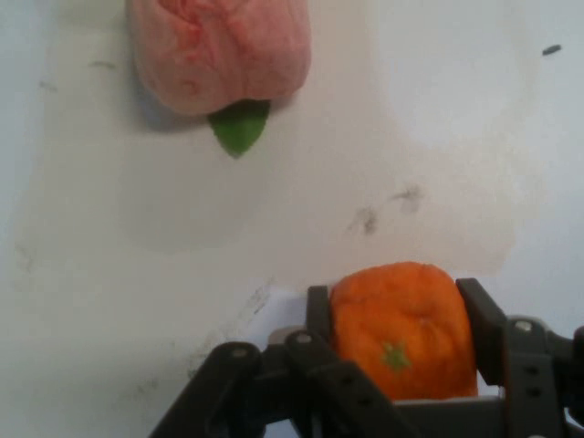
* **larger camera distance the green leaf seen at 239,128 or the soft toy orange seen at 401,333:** The green leaf
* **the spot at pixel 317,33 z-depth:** 9.1 inches
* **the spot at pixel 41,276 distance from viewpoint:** 8.9 inches
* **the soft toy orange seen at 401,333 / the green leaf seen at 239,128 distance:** 4.5 inches
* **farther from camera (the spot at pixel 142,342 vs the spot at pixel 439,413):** The spot at pixel 142,342
